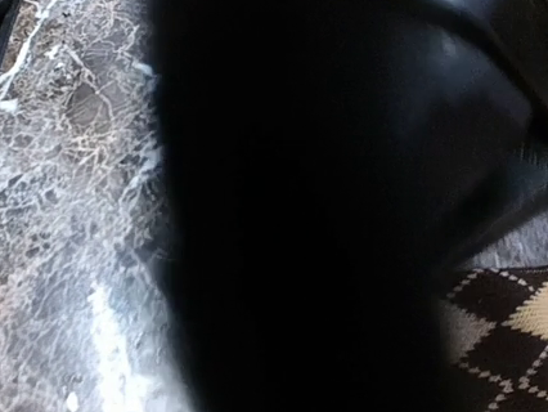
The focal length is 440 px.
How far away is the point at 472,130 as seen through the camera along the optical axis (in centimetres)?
4.7

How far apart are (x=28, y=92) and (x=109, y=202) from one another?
92 mm

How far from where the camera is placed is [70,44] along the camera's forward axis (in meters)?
0.207

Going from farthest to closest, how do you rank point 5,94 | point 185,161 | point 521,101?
point 5,94, point 185,161, point 521,101

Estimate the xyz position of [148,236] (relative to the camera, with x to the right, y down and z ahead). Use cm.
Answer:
(-4.0, 0.9, 13.6)

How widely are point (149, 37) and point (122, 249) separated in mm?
120

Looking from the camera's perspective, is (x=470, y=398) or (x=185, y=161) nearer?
(x=470, y=398)

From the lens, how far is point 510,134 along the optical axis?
0.161ft

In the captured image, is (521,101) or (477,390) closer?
(521,101)

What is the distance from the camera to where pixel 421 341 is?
0.368 feet

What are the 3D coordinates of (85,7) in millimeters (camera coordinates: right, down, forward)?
(-113, -120, 231)

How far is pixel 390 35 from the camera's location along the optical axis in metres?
0.045

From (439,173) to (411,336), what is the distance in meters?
0.076

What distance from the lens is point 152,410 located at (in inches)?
4.10

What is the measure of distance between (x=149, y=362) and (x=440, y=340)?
0.264 ft

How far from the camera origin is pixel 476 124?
4.6cm

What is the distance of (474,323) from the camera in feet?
0.371

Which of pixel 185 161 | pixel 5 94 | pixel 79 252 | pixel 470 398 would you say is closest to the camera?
pixel 470 398

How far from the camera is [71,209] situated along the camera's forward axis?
0.470 ft

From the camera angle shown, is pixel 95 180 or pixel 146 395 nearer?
pixel 146 395

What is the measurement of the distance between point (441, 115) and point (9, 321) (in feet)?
0.440

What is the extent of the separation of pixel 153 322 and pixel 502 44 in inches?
4.33

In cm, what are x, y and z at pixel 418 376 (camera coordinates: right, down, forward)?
(3.8, 4.5, 10.7)
